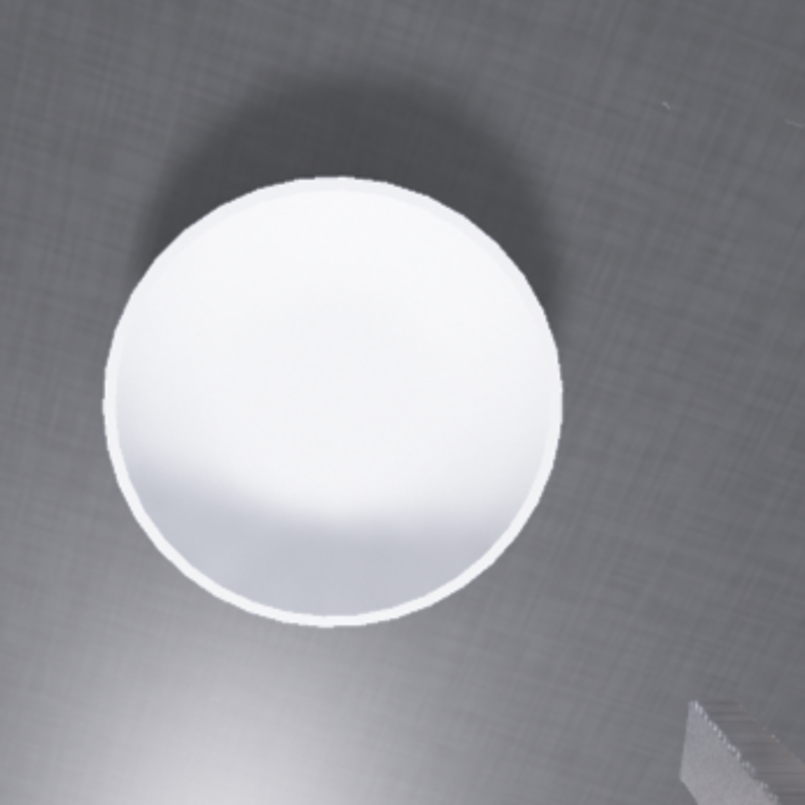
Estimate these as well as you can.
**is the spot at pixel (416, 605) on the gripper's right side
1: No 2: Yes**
2

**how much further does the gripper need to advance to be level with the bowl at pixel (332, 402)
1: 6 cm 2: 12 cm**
2

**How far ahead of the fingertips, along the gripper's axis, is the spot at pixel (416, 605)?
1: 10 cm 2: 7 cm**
1

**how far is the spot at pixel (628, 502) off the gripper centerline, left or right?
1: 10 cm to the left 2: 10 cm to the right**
2

